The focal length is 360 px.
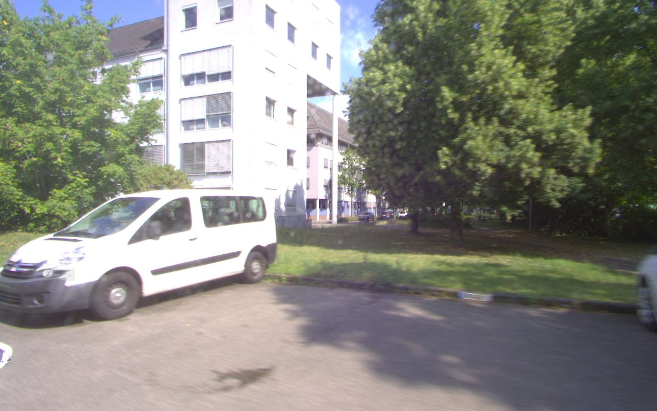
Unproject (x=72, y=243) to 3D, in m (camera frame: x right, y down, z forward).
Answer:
(-3.69, 0.52, 5.15)

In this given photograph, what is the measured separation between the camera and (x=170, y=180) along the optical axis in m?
21.2

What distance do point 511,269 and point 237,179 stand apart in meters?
18.8

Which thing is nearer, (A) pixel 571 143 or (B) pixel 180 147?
(A) pixel 571 143

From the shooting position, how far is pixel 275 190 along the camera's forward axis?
1036 inches

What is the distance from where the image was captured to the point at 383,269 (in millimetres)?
7797

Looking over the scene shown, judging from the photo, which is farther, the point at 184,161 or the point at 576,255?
the point at 184,161

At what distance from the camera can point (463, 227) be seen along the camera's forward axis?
88.7 ft

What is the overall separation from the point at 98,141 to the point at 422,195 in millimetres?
11321

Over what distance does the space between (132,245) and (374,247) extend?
1031 centimetres

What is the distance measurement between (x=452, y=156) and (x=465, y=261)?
3.00m

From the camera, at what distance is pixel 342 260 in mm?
10427

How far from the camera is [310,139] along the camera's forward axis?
185ft

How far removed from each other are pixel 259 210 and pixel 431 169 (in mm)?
5027

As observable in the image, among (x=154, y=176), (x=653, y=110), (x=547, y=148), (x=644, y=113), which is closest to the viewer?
(x=547, y=148)

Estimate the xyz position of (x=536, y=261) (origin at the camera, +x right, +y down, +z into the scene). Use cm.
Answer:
(637, 166, 1094)

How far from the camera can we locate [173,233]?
6.43 m

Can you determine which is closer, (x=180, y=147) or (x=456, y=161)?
(x=456, y=161)

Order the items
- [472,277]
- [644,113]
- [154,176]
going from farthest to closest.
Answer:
[154,176] → [644,113] → [472,277]

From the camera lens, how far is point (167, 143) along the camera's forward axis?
26.3 meters

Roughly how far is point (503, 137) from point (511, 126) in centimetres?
38

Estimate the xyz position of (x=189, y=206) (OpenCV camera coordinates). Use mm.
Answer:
(-2647, 26, 6805)

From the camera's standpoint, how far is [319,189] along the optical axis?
2071 inches
